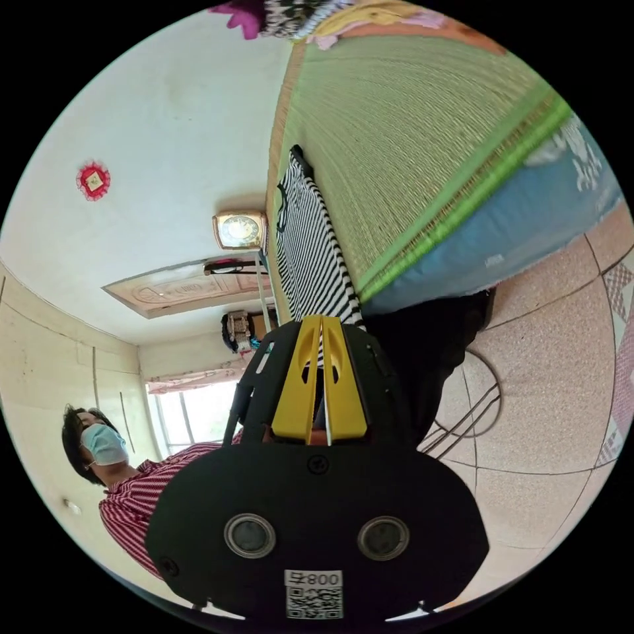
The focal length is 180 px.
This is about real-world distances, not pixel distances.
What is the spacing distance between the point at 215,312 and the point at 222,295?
0.37 m

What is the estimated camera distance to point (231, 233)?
4.285ft

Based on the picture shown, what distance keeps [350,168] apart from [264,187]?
1.14 m

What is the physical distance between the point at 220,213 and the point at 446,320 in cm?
147.3

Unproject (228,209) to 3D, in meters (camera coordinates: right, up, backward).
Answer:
(-0.672, 0.838, -1.125)

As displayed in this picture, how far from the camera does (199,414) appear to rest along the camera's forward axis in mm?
3155

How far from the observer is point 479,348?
0.59 metres

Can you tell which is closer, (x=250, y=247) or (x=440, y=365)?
(x=440, y=365)

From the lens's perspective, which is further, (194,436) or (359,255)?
(194,436)

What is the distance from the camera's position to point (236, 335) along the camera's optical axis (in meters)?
2.72

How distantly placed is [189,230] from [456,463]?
244.9 centimetres

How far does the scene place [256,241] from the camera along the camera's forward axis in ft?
4.86

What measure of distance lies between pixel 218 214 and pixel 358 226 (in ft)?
4.31

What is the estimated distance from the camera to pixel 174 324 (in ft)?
8.49

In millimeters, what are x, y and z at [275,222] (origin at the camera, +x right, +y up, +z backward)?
(-251, 570, -956)

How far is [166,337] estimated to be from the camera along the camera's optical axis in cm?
289.4

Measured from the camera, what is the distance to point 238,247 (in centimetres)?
148.3

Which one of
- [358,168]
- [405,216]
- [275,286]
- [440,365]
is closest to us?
[405,216]

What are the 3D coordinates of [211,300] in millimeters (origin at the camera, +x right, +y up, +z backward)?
(-1604, 317, -2468)

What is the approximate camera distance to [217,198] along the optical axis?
3.295ft

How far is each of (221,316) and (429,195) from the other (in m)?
3.27

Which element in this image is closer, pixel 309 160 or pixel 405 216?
pixel 405 216

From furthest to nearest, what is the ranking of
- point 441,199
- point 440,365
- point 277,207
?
1. point 277,207
2. point 440,365
3. point 441,199
